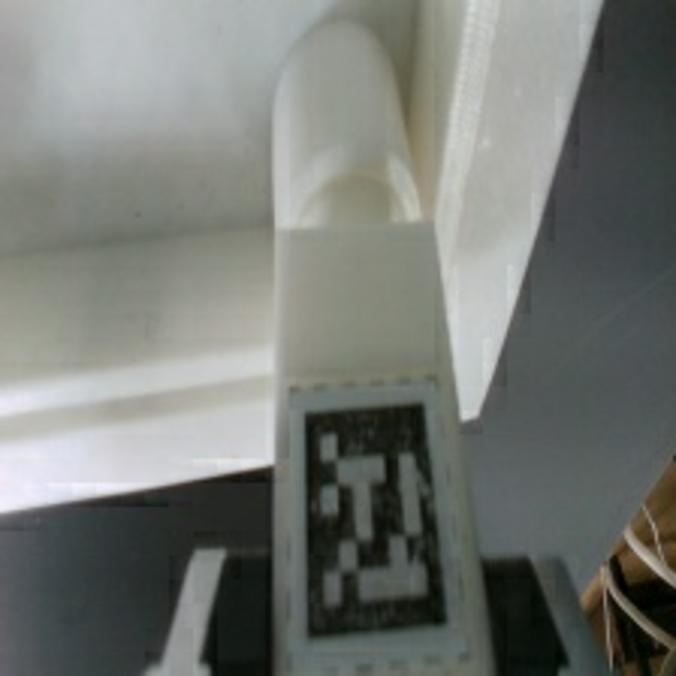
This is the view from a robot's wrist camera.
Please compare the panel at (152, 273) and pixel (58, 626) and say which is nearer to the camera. the panel at (152, 273)
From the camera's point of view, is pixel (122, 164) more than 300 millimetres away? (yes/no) no
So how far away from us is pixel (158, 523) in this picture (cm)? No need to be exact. 21 centimetres
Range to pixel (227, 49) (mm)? 110 millimetres
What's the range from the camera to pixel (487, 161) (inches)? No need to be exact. 4 inches
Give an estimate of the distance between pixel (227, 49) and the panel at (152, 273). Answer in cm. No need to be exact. 4 centimetres
